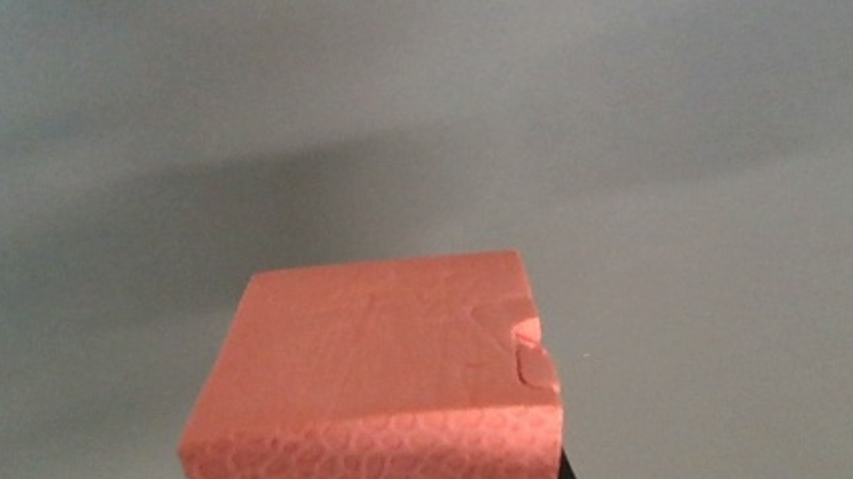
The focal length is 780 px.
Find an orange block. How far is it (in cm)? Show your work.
Position in the image: (371, 443)
Endpoints: (180, 447), (560, 447)
Size in the image = 560 - 180 = 380 px
Physical size ~ 5.8 cm
Distance from the camera = focal length * physical size / size in the image = 780 * 5.8 / 380 = 11.9 cm
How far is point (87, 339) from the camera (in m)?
0.322
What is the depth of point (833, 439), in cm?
36.7
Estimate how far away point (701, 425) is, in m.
0.359
